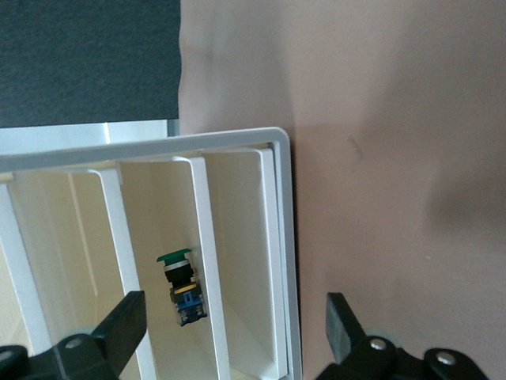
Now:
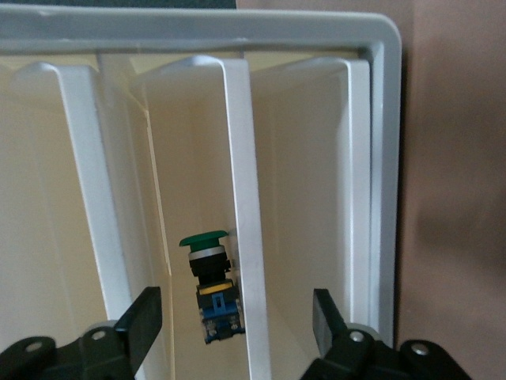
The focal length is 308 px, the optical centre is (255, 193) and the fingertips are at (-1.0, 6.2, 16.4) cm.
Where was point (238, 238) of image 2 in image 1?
[202, 257]
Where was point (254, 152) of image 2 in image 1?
[210, 208]
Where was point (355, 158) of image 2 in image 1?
[268, 202]
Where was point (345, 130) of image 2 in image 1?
[261, 186]
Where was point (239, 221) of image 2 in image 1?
[203, 246]
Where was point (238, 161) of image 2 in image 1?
[201, 213]
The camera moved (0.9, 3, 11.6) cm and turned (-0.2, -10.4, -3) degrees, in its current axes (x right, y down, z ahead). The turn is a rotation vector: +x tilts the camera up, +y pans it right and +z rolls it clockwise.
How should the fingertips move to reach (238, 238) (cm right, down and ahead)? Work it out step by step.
Match in image 1: (202, 257)
Lens distortion: small
Corrected for the turn = (202, 257) rotated by (0.2, 10.4, 3) degrees = (255, 254)
Disparity in x = 255 − 238 = 17 px
Pixels from centre = 255 − 255 = 0 px
Depth = (focal length × move right − pixels from centre × move ahead) / disparity = (308 × 0.9 − 0 × 11.6) / 17 = (277.2 − 0) / 17 = 277.2 / 17 = 16.3 cm
Right of the camera = (x − centre x) × depth / focal length = (238 − 255) × 16.3 / 308 = -0.9 cm
Down from the camera = (y − centre y) × depth / focal length = (238 − 193) × 16.3 / 308 = 2.4 cm
From the fingertips = (right, down, depth) − fingertips = (-0.9, 2.4, 16.3) − (-1.0, 6.2, 16.4) = (0.1, -3.8, -0.1) cm
If I closed now, would that point be between the fingertips? no
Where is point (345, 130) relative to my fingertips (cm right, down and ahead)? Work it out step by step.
Match in image 1: (261, 186)
Lens distortion: small
Corrected for the turn = (261, 186) rotated by (0.2, 10.4, 3) degrees = (318, 187)
Disparity in y = 187 − 130 = 57 px
Pixels from centre = 187 − 193 = -6 px
Depth = (focal length × move down − pixels from centre × move ahead) / disparity = (308 × 3 − (-6) × 11.6) / 57 = (924 − (-69.6)) / 57 = 993.6 / 57 = 17.4 cm
Right of the camera = (x − centre x) × depth / focal length = (345 − 255) × 17.4 / 308 = 5.1 cm
Down from the camera = (y − centre y) × depth / focal length = (130 − 193) × 17.4 / 308 = -3.6 cm
From the fingertips = (right, down, depth) − fingertips = (5.1, -3.6, 17.4) − (-1.0, 6.2, 16.4) = (6.1, -9.8, 1.0) cm
If I closed now, would that point be between the fingertips? no
